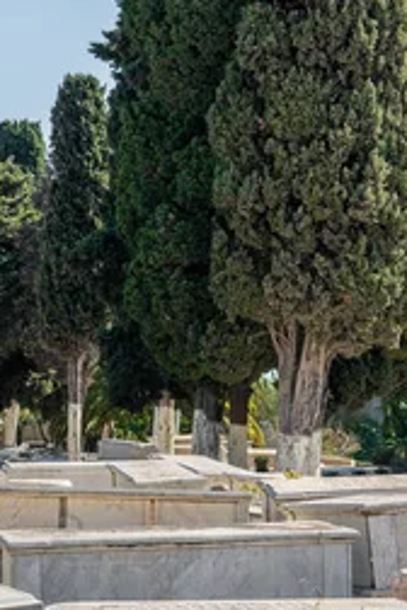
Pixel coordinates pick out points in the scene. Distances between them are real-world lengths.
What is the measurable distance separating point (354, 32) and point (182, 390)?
6.23 meters

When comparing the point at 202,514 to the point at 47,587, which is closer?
the point at 47,587

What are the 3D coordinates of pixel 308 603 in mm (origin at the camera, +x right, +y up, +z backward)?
(377, -1068, -5473)

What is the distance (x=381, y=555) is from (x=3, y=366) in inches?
978

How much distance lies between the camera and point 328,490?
926cm

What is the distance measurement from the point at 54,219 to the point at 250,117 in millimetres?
6386

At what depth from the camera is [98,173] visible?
25553 mm

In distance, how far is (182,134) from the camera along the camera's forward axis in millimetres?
20655

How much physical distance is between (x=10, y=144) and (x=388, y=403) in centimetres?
1848

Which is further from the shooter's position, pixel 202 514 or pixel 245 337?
pixel 245 337

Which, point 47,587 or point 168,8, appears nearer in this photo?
point 47,587

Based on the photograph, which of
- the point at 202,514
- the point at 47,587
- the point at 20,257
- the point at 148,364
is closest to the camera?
the point at 47,587

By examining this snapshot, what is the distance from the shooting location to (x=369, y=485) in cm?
979

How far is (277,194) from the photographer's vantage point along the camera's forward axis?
18.6 metres

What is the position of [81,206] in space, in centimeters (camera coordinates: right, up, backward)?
(-194, 154, -2483)

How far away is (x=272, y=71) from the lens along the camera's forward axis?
19.0m

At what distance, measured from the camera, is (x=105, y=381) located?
22.3m

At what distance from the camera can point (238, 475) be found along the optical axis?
35.3 ft

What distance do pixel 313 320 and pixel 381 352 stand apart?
301 centimetres

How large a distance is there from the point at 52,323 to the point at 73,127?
170 inches

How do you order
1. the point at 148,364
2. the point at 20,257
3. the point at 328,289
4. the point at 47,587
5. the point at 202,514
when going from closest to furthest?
the point at 47,587 < the point at 202,514 < the point at 328,289 < the point at 148,364 < the point at 20,257

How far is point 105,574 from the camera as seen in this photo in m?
6.37

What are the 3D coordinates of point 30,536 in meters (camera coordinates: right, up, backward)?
(-0.73, -0.97, -6.45)
